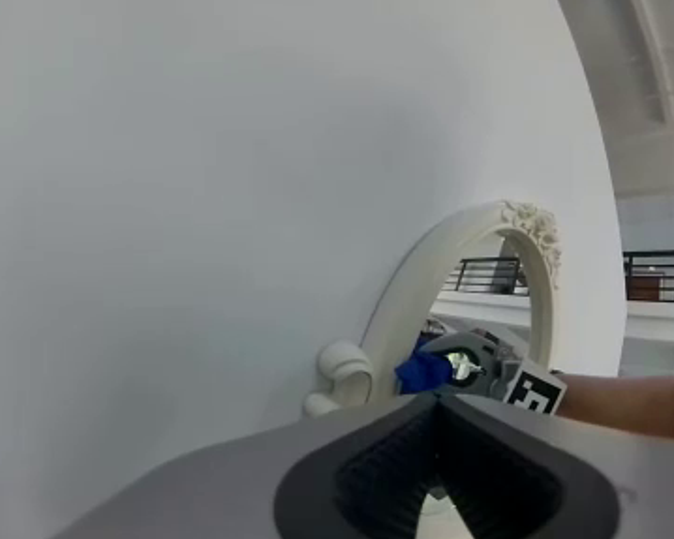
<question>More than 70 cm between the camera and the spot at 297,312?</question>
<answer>no</answer>
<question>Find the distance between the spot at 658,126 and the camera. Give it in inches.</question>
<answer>86.5</answer>
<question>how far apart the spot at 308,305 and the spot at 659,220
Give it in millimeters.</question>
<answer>6194</answer>
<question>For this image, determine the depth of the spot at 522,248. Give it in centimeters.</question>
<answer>50.3</answer>
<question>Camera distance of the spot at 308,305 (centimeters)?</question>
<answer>32.6</answer>
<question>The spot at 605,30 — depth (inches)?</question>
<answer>80.3</answer>
